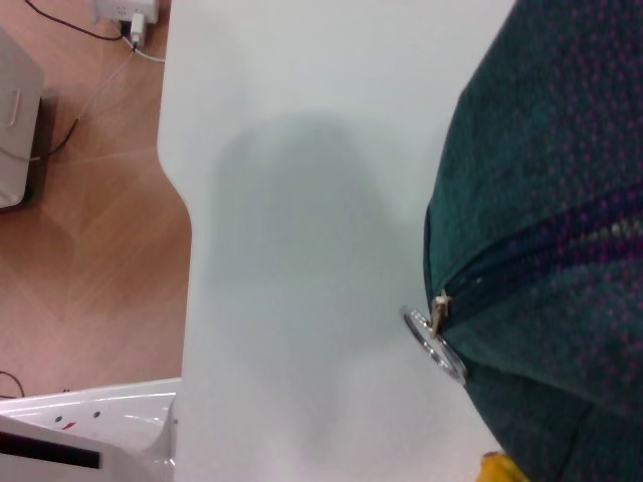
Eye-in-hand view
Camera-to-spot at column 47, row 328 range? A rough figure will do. approximately 121 cm
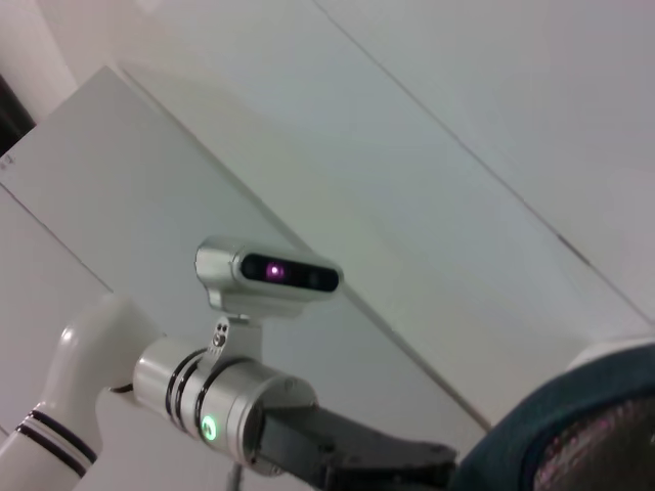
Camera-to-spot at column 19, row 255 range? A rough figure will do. approximately 132 cm
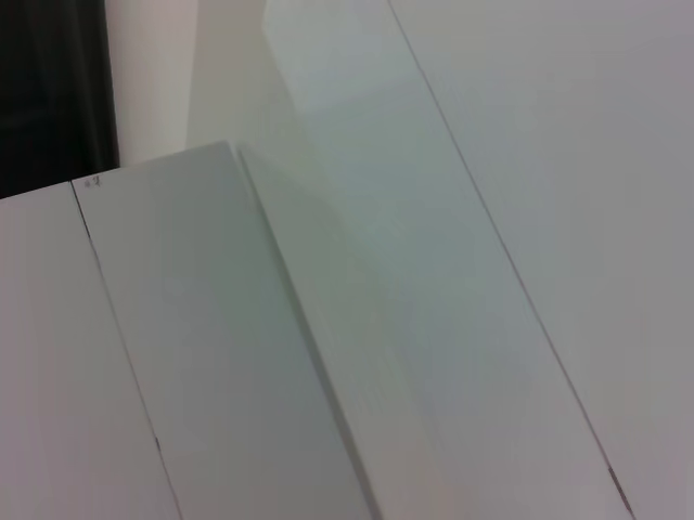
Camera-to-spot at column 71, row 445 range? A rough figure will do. approximately 128 cm
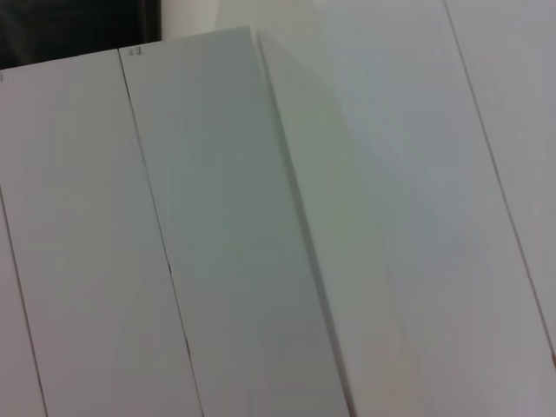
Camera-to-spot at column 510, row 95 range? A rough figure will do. approximately 56 cm
